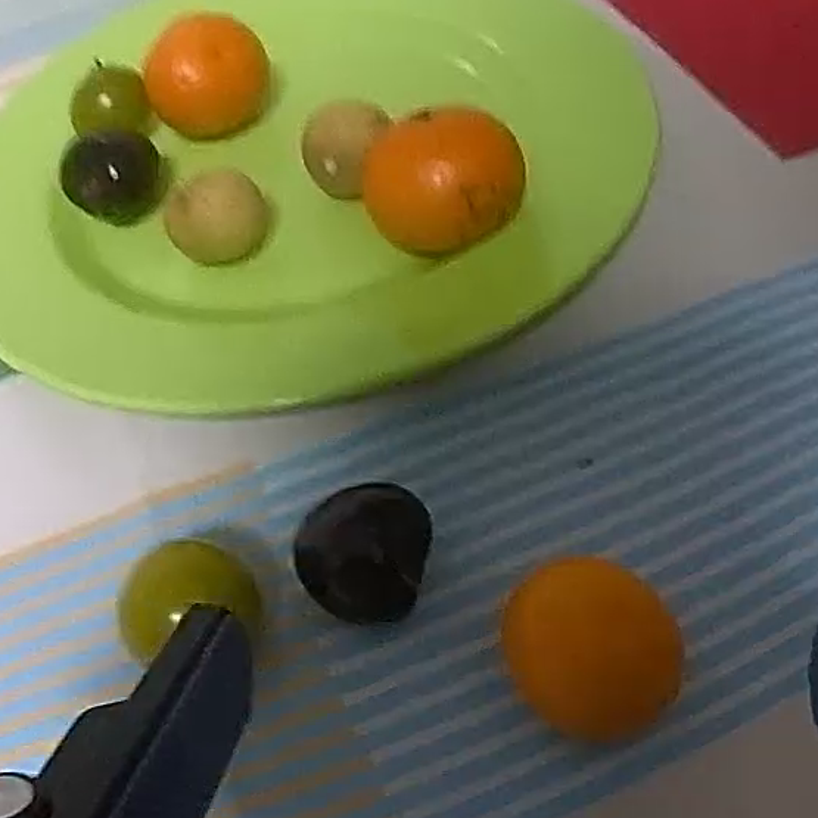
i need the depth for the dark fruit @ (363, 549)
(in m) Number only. 0.166
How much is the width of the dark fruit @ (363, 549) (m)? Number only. 0.026
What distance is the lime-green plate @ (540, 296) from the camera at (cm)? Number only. 20.9
